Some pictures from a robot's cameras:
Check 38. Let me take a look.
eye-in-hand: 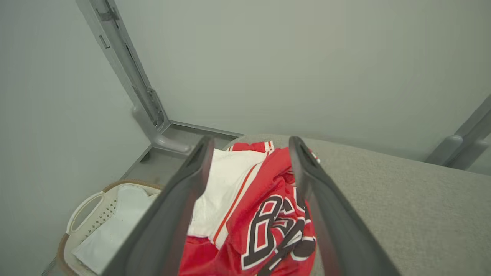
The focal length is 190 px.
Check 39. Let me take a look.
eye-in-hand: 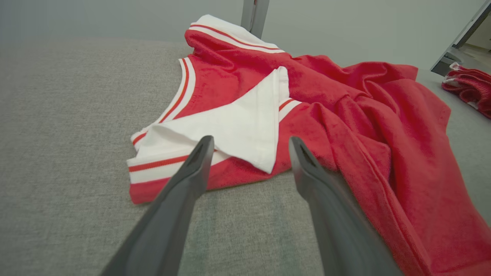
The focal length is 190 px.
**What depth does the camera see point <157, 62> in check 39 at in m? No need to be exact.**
0.25 meters

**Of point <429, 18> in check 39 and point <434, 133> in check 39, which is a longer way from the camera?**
point <429, 18> in check 39

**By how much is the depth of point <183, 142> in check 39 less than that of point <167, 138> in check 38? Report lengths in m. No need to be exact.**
0.61 meters

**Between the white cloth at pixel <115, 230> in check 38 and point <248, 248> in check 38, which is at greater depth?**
the white cloth at pixel <115, 230> in check 38

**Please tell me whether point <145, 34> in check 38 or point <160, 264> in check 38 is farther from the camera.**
point <145, 34> in check 38

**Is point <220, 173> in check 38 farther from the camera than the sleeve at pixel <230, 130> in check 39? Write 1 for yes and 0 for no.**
1

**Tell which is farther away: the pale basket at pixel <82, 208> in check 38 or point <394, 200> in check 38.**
the pale basket at pixel <82, 208> in check 38

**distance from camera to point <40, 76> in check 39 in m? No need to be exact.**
0.20 meters

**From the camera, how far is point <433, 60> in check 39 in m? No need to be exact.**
0.88 meters

